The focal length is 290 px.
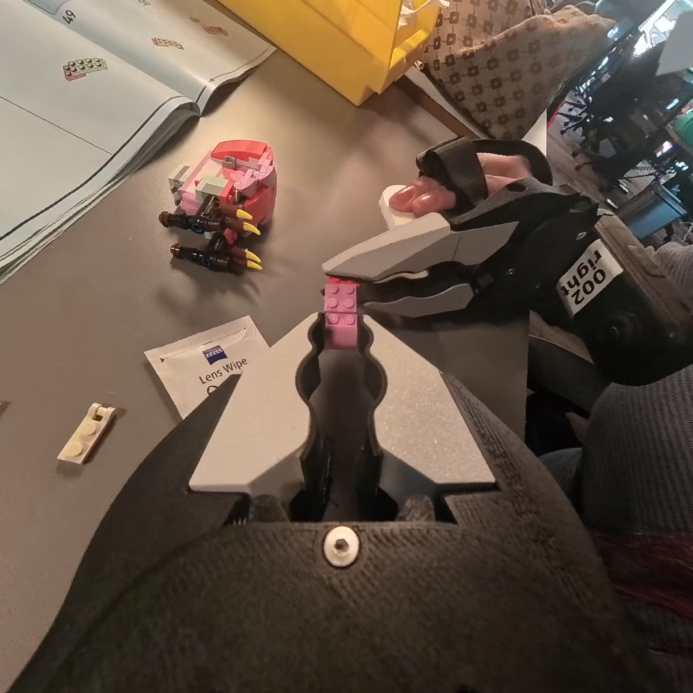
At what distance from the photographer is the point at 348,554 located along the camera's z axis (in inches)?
2.08

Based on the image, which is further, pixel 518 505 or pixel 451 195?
pixel 451 195

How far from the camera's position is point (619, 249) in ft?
0.54

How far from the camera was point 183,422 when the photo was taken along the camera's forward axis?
3.08 inches

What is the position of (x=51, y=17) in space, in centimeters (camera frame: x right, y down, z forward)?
(-20.6, -22.8, 20.5)

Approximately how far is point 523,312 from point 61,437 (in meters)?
0.35

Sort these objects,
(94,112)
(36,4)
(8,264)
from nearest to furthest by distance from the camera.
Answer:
(8,264)
(94,112)
(36,4)

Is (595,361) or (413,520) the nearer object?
(413,520)

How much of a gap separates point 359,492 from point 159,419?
10.3cm

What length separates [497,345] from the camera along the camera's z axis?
0.26m

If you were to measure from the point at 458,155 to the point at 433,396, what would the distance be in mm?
146

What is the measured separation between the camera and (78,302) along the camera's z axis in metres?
0.14

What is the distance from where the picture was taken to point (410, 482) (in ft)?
0.22

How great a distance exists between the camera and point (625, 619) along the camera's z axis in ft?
0.15

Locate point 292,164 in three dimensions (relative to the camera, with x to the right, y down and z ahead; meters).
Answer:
(-0.047, -0.157, 0.255)

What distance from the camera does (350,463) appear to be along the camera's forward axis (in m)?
0.16

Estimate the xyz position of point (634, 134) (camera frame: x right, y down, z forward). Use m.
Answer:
(3.222, -2.370, 3.312)

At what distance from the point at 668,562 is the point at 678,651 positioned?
3.7 centimetres

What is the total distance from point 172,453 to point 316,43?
0.44 m

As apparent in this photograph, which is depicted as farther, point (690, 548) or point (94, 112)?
point (94, 112)

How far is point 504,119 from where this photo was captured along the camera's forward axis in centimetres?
47.8

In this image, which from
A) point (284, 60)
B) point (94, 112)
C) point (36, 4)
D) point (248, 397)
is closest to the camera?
point (248, 397)

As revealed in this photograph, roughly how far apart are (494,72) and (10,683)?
2.298 ft
